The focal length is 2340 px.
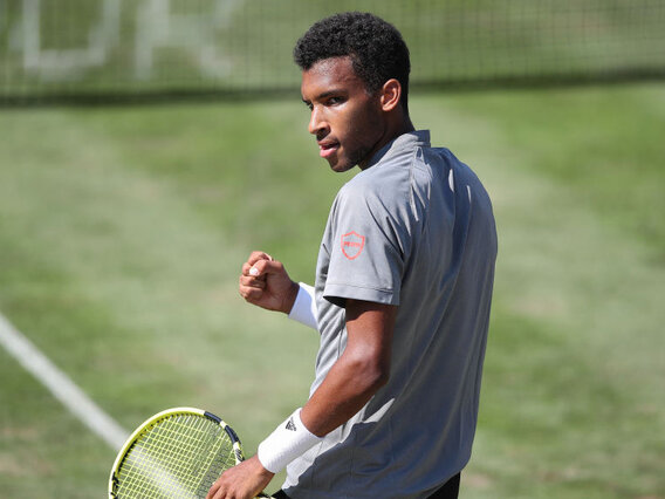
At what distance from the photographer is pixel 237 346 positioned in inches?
732

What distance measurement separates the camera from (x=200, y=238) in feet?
71.8

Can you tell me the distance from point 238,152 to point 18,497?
1173cm

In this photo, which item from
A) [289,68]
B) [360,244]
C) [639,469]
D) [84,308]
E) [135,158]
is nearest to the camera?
[360,244]

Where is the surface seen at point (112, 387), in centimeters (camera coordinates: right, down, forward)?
(-160, 100, 1707)

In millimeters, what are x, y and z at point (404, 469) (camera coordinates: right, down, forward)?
(230, 701, 7467)

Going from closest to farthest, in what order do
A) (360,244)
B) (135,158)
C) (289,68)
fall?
(360,244)
(135,158)
(289,68)

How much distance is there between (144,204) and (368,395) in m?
16.5

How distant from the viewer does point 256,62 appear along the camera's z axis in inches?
1219

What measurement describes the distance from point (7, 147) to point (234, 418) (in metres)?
10.3

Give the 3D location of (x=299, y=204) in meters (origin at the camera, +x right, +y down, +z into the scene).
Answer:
(-0.33, -0.45, 23.24)

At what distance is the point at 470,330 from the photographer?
761 cm

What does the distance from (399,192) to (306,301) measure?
5.50ft

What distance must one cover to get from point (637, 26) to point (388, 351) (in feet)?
86.8

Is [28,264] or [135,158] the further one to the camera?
[135,158]

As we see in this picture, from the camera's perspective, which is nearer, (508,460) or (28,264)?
(508,460)

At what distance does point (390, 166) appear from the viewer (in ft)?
23.8

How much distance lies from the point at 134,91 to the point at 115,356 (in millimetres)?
11840

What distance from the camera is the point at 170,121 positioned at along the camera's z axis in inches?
1081

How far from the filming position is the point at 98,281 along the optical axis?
66.6 ft

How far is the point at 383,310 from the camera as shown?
6874 mm

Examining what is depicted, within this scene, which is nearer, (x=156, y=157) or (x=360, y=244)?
(x=360, y=244)

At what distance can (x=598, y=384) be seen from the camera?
56.3 feet
